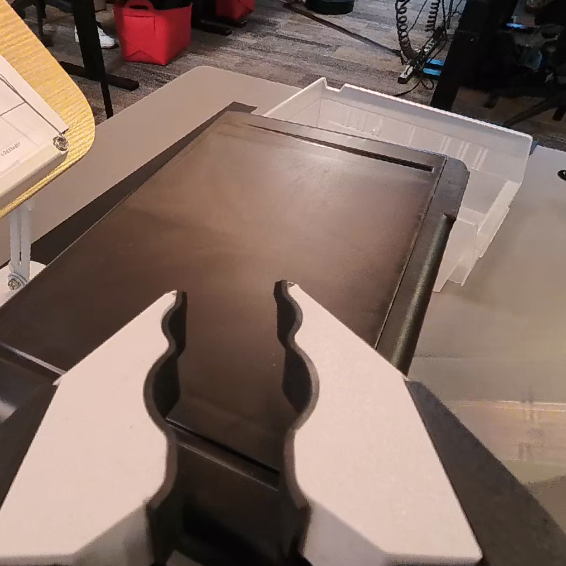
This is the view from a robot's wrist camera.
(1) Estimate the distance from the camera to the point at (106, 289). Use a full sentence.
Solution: Measured from the camera, the point at (106, 289) is 18.7 centimetres away.
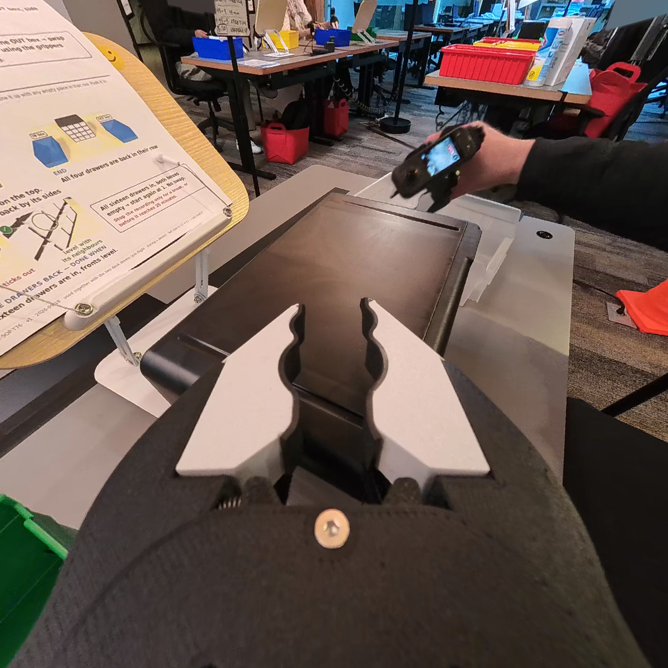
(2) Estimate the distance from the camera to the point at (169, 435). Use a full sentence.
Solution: Measured from the camera, the point at (169, 435) is 6.9 centimetres away.
